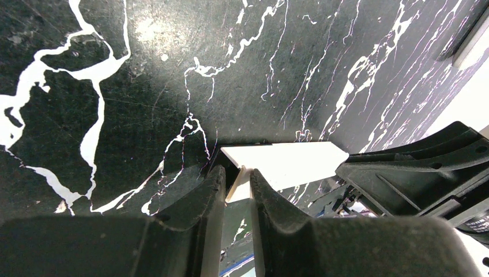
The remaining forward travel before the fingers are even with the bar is 2.0 centimetres.
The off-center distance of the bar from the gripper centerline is 3.7 centimetres right.
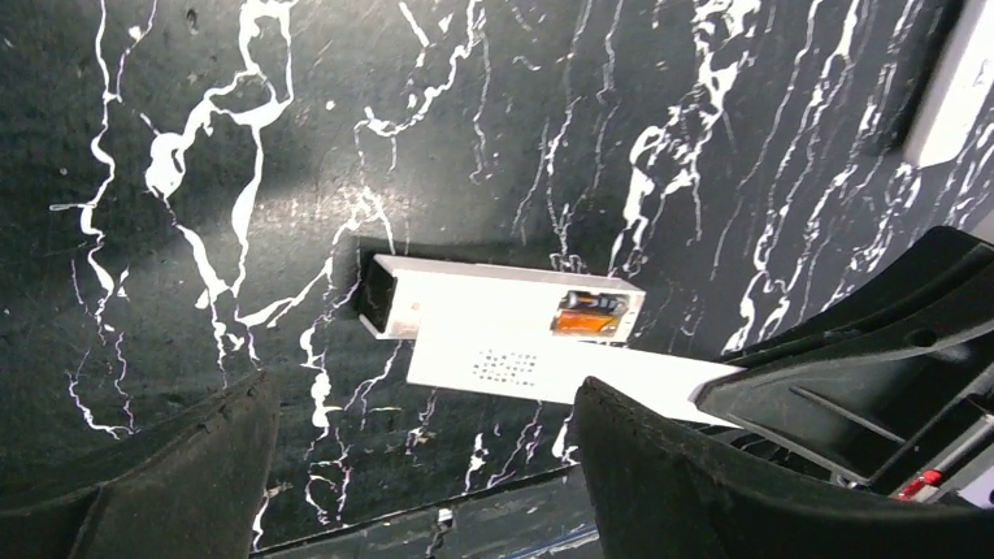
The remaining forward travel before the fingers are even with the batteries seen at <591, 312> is 9.7 centimetres.
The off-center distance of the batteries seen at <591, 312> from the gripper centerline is 8.0 centimetres right.
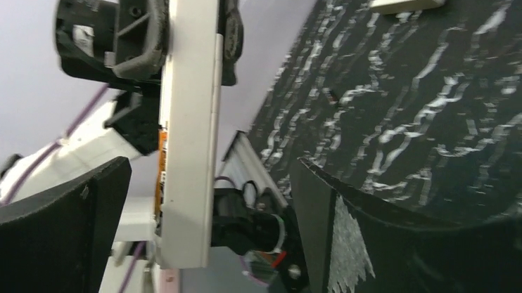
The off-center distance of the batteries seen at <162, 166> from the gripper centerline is 1.8 centimetres left.
